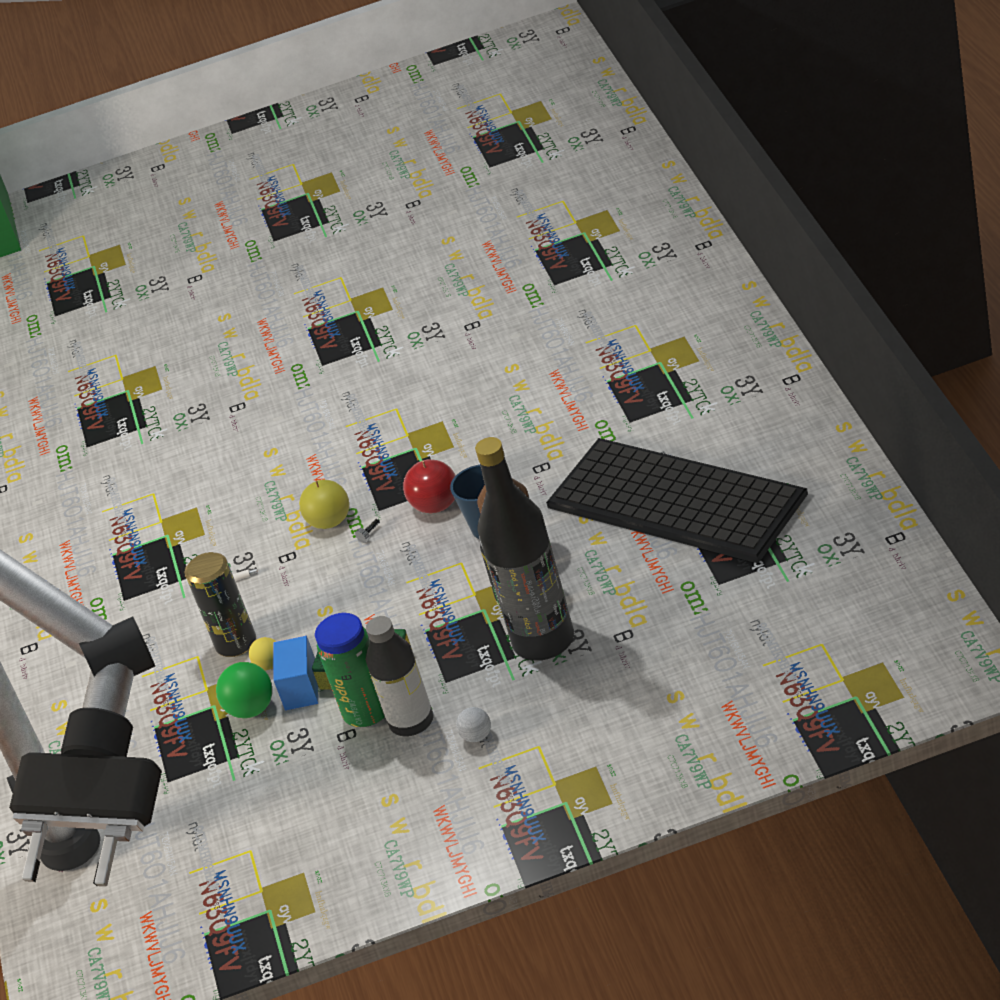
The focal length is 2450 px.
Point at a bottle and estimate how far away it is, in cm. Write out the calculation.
Location: (521, 562)
Opposite edges: (486, 557), (548, 539)
Size in pixels = √((548 - 486)² + (557 - 539)²) = 65 px
Real size ≈ 7.4 cm
Depth = focal length × real size / size in pixels = 2450 × 7.4 / 65 = 278.9 cm
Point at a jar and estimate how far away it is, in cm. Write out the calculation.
Location: (349, 668)
Opposite edges: (328, 678), (366, 665)
Size in pixels = √((366 - 328)² + (678 - 665)²) = 40 px
Real size ≈ 4.8 cm
Depth = focal length × real size / size in pixels = 2450 × 4.8 / 40 = 294.0 cm
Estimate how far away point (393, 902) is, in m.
2.642
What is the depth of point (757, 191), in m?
3.202
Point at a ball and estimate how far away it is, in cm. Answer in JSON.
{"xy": [473, 724], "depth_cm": 277.0}
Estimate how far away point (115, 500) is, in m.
3.278
